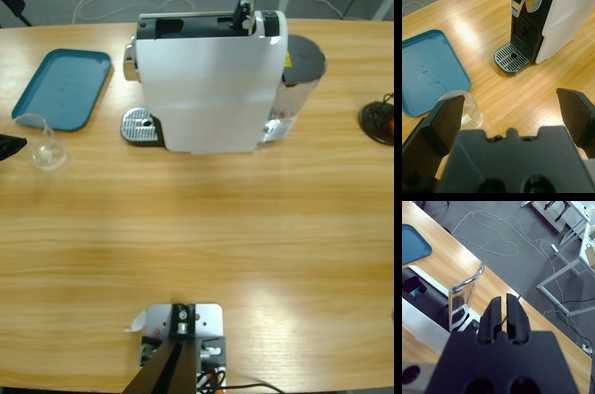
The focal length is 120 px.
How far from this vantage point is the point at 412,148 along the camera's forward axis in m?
0.066

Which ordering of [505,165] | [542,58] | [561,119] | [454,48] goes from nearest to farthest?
[505,165] → [561,119] → [542,58] → [454,48]

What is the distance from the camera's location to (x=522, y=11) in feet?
0.791

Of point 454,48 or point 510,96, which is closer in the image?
point 510,96

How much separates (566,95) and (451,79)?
0.302 metres

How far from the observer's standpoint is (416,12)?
0.432 meters

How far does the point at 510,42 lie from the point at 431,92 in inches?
9.81

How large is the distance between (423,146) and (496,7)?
500mm

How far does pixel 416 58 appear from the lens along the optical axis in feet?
1.182

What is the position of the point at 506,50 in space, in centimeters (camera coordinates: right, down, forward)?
(2.3, -12.7, 33.5)

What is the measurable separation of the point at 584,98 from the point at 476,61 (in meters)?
0.317

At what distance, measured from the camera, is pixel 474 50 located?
14.56 inches

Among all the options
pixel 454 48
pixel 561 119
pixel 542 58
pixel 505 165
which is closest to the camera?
pixel 505 165

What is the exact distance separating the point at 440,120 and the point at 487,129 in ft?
0.682

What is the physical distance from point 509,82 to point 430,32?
0.283m

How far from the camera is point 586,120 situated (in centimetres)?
7.1

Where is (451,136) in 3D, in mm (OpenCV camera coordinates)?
(-36, 31, 94)

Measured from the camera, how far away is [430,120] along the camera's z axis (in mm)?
78

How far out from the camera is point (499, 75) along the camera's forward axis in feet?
1.105

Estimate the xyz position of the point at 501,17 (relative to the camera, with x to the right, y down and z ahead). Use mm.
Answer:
(11, -264, 420)

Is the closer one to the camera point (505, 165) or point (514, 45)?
point (505, 165)

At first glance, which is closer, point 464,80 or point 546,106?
point 546,106

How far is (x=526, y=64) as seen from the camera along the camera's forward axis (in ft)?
1.048
